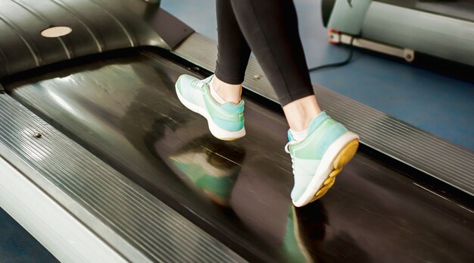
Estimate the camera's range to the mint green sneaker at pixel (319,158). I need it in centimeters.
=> 191.2 cm.
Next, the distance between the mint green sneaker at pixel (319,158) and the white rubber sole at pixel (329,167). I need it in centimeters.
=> Just about 3.6 cm.
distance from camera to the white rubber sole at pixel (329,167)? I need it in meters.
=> 1.899 m from the camera.
